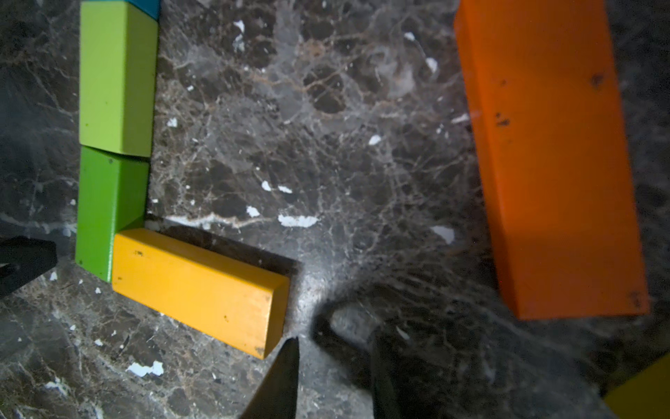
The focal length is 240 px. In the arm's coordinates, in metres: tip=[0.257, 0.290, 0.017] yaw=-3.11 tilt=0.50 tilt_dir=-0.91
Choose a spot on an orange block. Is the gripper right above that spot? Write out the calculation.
Orange block: pixel (534, 48)
Going straight down, the gripper lands at: (337, 340)
Gap right in the picture ≈ 0.058 m
Gap up in the picture ≈ 0.093 m
Picture right, in the arm's axes = (cos(yaw), sin(yaw)) = (cos(-3.11), sin(-3.11)) = (-1.000, -0.032)
Picture up, in the arm's axes = (-sin(yaw), cos(yaw)) = (0.032, -1.000)
Move = gap right · picture right + gap up · picture up = 0.058 · (-1.000, -0.032) + 0.093 · (0.032, -1.000) = (-0.055, -0.095) m
New position = tip + move = (0.257, 0.290) + (-0.055, -0.095) = (0.202, 0.195) m
Distance to move = √((-0.055)² + (-0.095)²) = 0.110 m
Lined up (within 0.02 m)? 0.110 ≥ 0.02, so no
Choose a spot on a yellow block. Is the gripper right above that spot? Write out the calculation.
Yellow block: pixel (215, 293)
Going straight down, the gripper lands at: (337, 340)
Gap right in the picture ≈ -0.049 m
Gap up in the picture ≈ 0.019 m
Picture right, in the arm's axes = (cos(yaw), sin(yaw)) = (cos(-3.11), sin(-3.11)) = (-1.000, -0.032)
Picture up, in the arm's axes = (-sin(yaw), cos(yaw)) = (0.032, -1.000)
Move = gap right · picture right + gap up · picture up = -0.049 · (-1.000, -0.032) + 0.019 · (0.032, -1.000) = (0.050, -0.017) m
New position = tip + move = (0.257, 0.290) + (0.050, -0.017) = (0.307, 0.273) m
Distance to move = √(0.050² + (-0.017)²) = 0.053 m
Lined up (within 0.02 m)? 0.053 ≥ 0.02, so no
